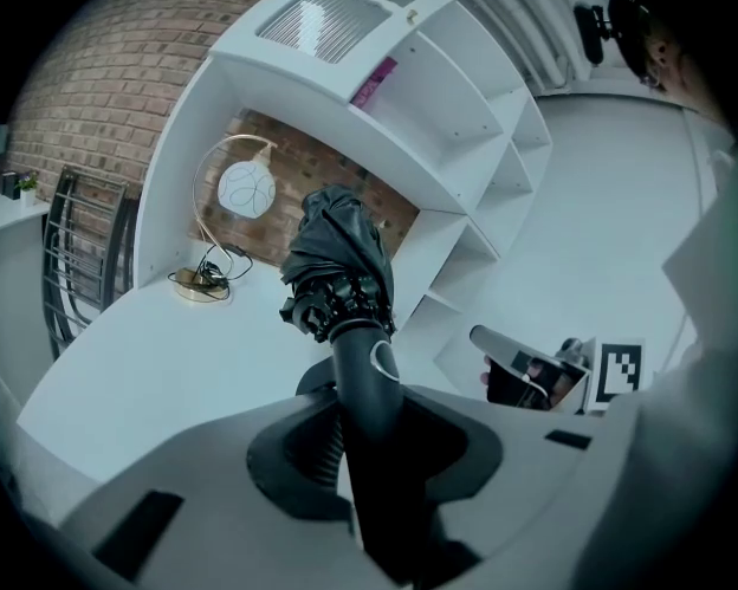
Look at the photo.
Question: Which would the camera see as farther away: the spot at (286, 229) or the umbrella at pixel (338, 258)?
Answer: the spot at (286, 229)

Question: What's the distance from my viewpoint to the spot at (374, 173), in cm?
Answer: 53.0 cm

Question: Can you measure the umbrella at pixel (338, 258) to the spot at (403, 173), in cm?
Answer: 45.3 cm

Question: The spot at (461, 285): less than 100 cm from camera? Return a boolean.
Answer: true

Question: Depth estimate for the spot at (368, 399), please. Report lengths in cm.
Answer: 8.5 cm

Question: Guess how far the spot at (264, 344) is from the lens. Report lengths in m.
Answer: 0.360 m

